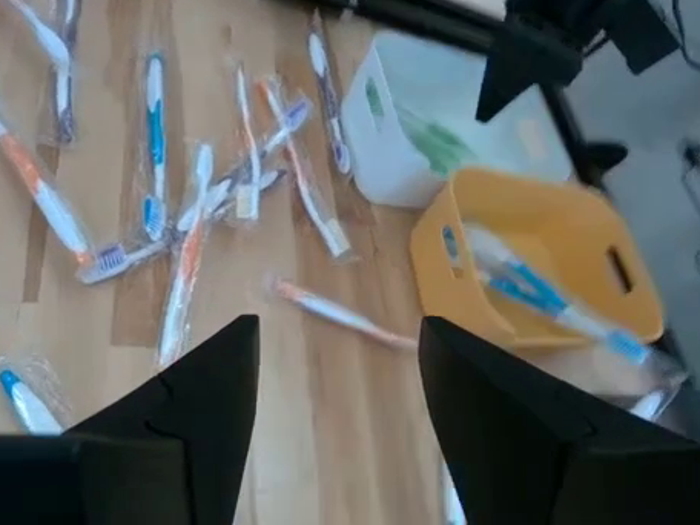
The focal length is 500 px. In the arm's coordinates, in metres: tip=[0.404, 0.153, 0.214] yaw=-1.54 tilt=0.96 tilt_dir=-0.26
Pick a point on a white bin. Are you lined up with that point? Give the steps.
White bin: pixel (418, 74)
Spot straight below the gripper: (162, 467)
Offset right in the picture ≈ 0.189 m
Offset up in the picture ≈ 0.364 m
Picture right, in the arm's axes = (cos(yaw), sin(yaw)) = (cos(-1.54), sin(-1.54)) = (0.031, -1.000)
Picture up, in the arm's axes = (-sin(yaw), cos(yaw)) = (1.000, 0.031)
Move = offset right * picture right + offset up * picture up = 0.189 * (0.031, -1.000) + 0.364 * (1.000, 0.031) = (0.370, -0.178) m
New position = tip + move = (0.404, 0.153) + (0.370, -0.178) = (0.774, -0.025) m
Length of the move = sqrt(0.370^2 + (-0.178)^2) = 0.411 m
Lined up (within 0.02 m)? 0.411 >= 0.02, so no
